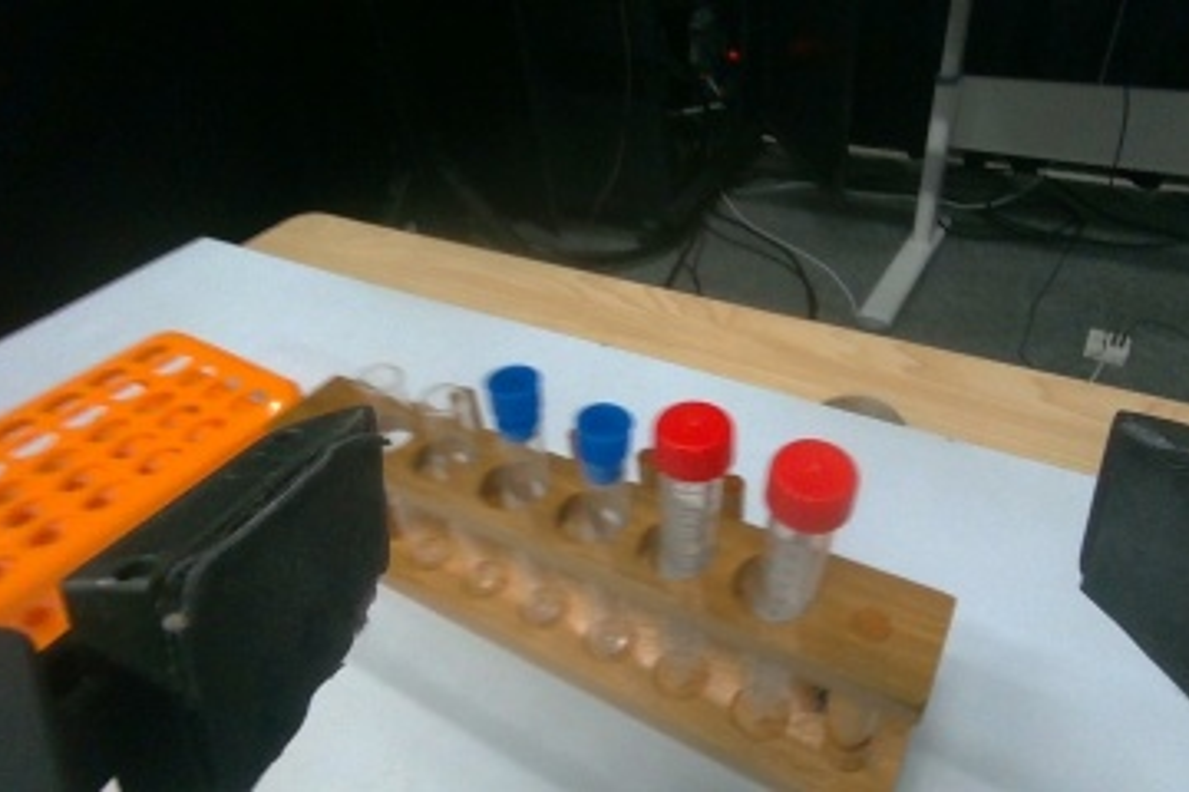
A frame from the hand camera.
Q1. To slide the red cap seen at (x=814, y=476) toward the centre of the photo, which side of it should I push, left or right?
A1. Right.

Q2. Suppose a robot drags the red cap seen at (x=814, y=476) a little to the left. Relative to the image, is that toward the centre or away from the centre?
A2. Toward the centre.

